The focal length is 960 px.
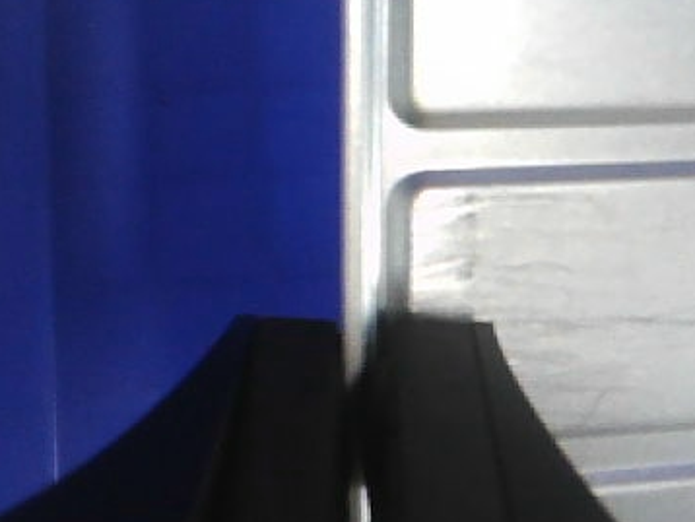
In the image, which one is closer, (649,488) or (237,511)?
(237,511)

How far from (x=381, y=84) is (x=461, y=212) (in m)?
0.02

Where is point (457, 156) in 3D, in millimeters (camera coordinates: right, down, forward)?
(14, -14, 124)

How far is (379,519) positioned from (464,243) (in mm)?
49

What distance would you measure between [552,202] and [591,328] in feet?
0.06

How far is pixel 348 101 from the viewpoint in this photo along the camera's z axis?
11.9cm

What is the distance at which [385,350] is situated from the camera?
109 millimetres

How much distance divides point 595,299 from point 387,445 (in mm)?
51

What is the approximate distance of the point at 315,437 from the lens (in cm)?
9.4

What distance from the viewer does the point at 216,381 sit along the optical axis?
10.1 centimetres

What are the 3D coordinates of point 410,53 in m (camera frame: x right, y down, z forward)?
(0.008, -0.027, 0.121)

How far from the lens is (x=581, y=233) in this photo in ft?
0.43

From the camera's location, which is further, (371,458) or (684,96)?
(684,96)

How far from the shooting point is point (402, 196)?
0.404 feet

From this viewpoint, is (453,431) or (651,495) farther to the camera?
(651,495)

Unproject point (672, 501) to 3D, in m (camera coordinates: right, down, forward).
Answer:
(0.047, 0.034, 0.142)

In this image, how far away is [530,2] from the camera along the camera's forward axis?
0.399 ft

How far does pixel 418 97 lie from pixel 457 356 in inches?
1.39

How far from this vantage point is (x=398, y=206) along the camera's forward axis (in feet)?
0.41

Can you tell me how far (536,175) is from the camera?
127 millimetres

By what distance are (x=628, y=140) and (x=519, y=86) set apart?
17 mm
